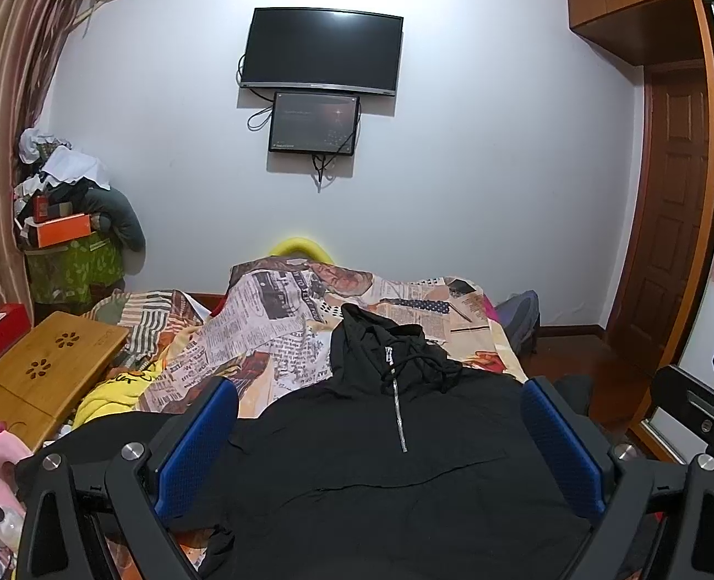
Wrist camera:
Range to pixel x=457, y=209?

around 1.66 m

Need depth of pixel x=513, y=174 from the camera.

around 1.61 m

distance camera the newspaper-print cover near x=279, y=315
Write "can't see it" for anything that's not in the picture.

around 0.77 m

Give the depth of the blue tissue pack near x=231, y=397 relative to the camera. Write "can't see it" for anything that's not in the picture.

can't see it

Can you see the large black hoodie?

yes

